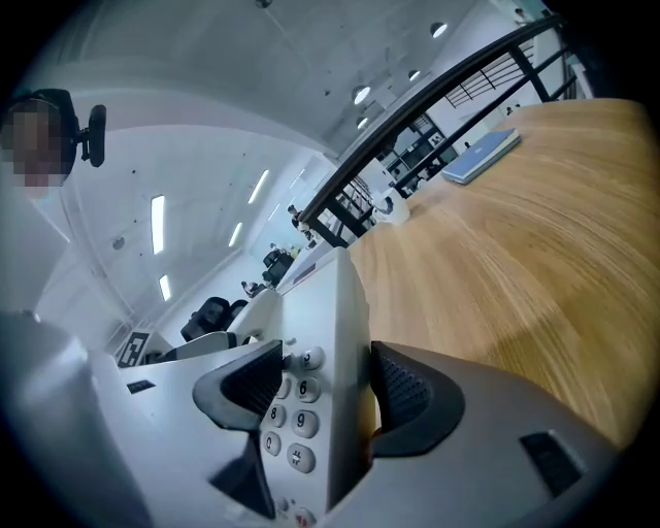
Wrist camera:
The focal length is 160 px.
Of the two, the telephone at (320,339) and pixel (312,216), which is closest to the camera? The telephone at (320,339)
Give me the depth of pixel (416,373). Answer in centimeters. 5.0cm
200cm: is pixel (197,279) farther than that from the camera? Yes
How far back from the lens is pixel (278,380), in centimeters? 8.4cm
In this picture, how far from the camera is pixel (353,127), in centimeters? 428.4cm
In this picture, how far from the camera is pixel (289,168), in centimeters? 444.3cm
Checking: how far is pixel (361,154) from my camera right now, in centimeters? 56.3cm
